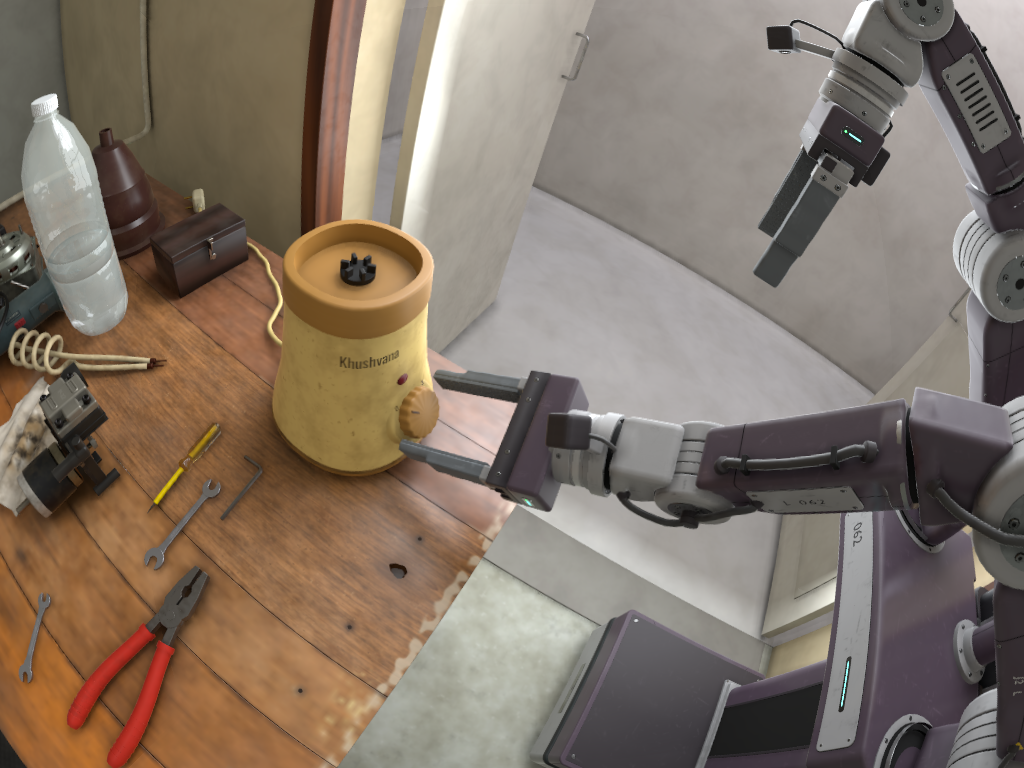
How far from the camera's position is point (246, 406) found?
1.651 feet

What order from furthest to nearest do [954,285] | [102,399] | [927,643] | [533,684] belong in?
[954,285] → [533,684] → [102,399] → [927,643]

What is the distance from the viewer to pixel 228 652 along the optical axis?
13.19 inches

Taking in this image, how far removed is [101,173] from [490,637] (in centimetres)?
126.5

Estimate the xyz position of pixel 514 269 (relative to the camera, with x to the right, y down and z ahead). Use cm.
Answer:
(1.1, -51.2, 212.4)

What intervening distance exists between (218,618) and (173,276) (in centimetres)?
46.0

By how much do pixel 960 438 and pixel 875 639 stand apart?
327 mm

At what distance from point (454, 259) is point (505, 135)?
37.5cm

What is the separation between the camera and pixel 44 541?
12.52 inches

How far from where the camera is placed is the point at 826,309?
7.555 feet

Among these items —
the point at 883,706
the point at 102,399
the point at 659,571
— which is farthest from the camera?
the point at 659,571

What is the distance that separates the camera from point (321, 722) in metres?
0.323

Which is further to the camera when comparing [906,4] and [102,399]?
[102,399]

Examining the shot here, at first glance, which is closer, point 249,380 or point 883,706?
point 883,706

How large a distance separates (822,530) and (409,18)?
314.7cm

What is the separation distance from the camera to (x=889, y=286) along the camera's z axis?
2022 mm

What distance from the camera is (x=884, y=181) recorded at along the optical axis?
5.731 ft

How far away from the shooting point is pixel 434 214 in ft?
3.499

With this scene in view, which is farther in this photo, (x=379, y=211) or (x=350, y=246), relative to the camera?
(x=379, y=211)

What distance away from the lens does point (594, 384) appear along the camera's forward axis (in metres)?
1.779

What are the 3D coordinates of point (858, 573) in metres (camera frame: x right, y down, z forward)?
(0.412, 0.225, 0.441)

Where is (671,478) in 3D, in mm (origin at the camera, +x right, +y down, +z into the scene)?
(116, 69, 335)

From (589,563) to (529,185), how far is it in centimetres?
120.1
